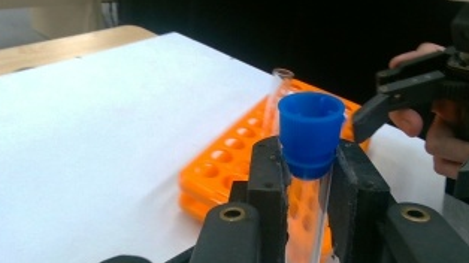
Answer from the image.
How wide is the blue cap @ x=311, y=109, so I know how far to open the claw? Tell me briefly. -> Around 0.017 m across.
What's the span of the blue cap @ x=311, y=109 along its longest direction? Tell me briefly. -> It's about 0.026 m long.
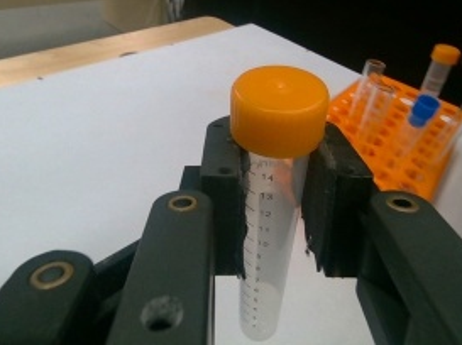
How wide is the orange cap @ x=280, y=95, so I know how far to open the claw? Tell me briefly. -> Around 0.022 m across.
